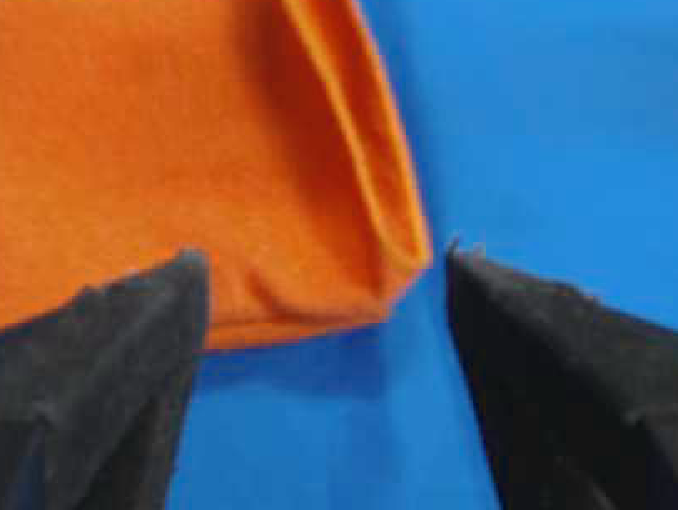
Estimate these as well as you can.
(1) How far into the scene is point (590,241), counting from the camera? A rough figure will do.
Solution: 38 centimeters.
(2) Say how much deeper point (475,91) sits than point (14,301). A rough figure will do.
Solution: 9 centimeters.
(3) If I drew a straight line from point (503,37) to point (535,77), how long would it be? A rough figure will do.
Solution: 2 centimeters.
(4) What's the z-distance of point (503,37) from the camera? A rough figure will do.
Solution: 42 centimeters.
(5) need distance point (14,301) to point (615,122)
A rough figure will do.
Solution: 23 centimeters.
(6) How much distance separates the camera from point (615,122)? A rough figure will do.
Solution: 40 centimeters.
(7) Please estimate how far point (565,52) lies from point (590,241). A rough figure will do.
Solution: 8 centimeters.
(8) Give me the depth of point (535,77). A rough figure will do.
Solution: 41 centimeters.
